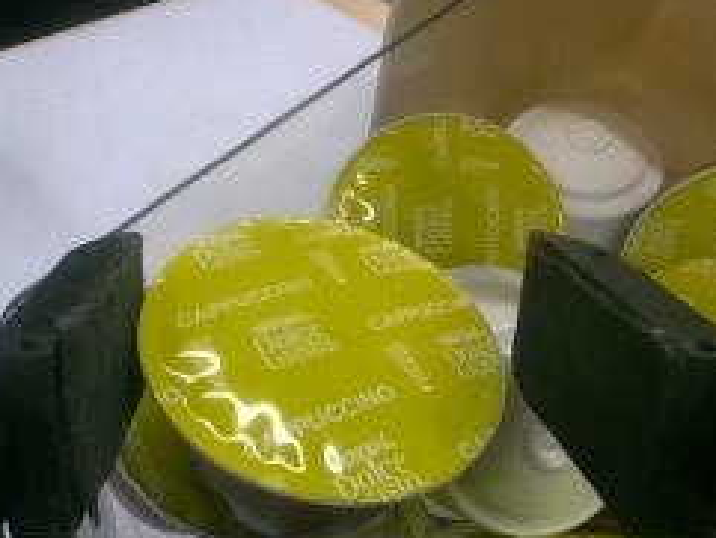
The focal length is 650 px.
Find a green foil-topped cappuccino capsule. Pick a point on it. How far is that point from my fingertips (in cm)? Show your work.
Where the fingertips would meet: at (323, 269), depth ≈ 11.2 cm
Green foil-topped cappuccino capsule: at (319, 358), depth ≈ 8.4 cm
Forward = object depth - fingertip depth = 8.4 - 11.2 = -2.8 cm
Right of the fingertips ≈ -0.3 cm
Down from the fingertips ≈ 1.0 cm
Distance = √(forward² + right² + down²) = √((-2.8)² + (-0.3)² + 1.0²) = 3.0 cm
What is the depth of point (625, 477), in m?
0.072
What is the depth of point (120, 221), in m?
0.320
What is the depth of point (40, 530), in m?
0.070
